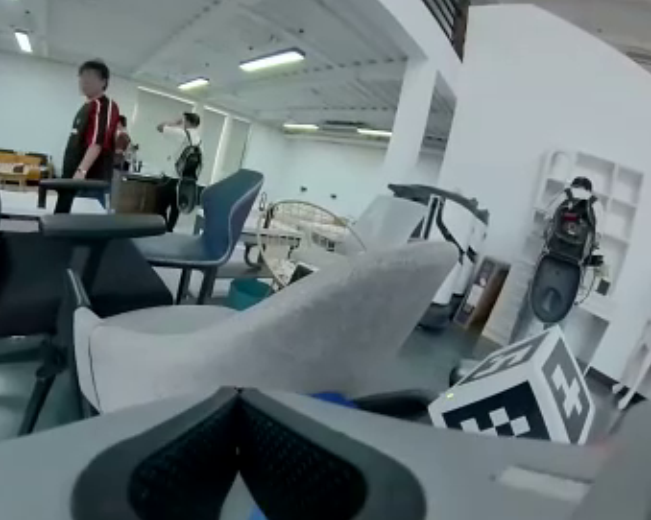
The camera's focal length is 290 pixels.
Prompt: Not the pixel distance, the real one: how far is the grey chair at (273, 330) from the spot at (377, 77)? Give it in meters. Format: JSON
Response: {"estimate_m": 4.12}

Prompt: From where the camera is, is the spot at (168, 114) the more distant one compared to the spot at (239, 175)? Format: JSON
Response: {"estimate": true}

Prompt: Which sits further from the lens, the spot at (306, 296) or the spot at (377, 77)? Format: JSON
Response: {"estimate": "spot at (377, 77)"}

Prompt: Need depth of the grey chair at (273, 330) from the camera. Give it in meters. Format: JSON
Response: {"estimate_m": 0.19}

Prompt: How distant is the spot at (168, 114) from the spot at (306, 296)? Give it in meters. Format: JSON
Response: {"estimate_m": 5.88}

